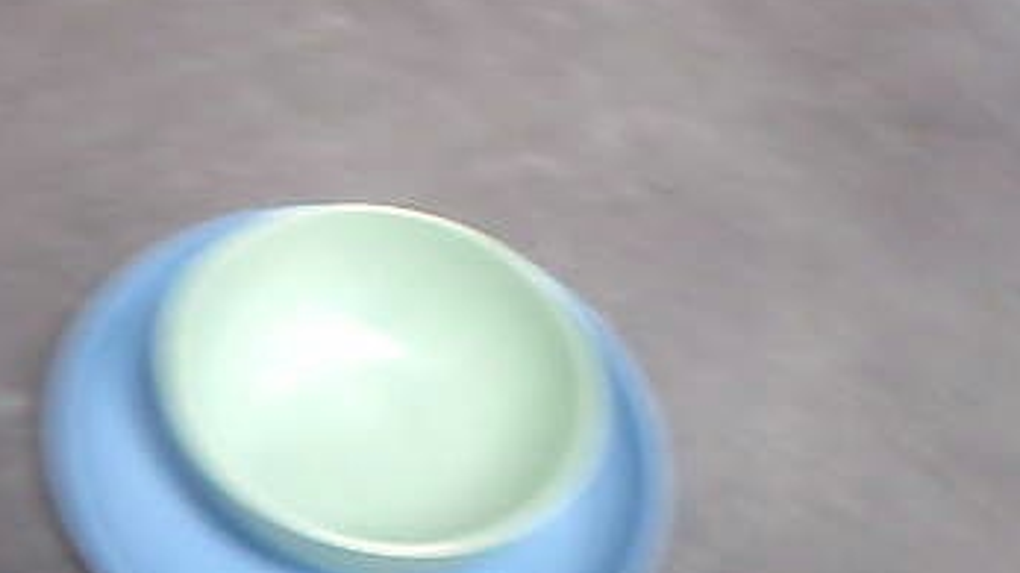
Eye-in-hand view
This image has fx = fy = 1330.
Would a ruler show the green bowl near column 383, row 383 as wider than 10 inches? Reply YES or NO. NO
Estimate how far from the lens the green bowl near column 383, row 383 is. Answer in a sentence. The distance between the lens and the green bowl near column 383, row 383 is 18.8 inches.
